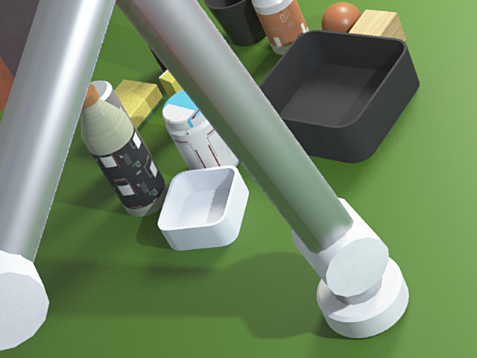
camera to the ball at column 340, row 17 distance pls
Use meters. Format: JSON
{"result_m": 1.53}
i need the depth for pixel column 108, row 136
Use meters. Format: JSON
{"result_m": 1.39}
How far is the tray at column 203, row 208 from where the picture was taken, in meters? Format: JSON
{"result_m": 1.44}
Looking at this photo, what's the depth of the bin at column 340, row 91, in meters? Format: JSON
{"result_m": 1.50}
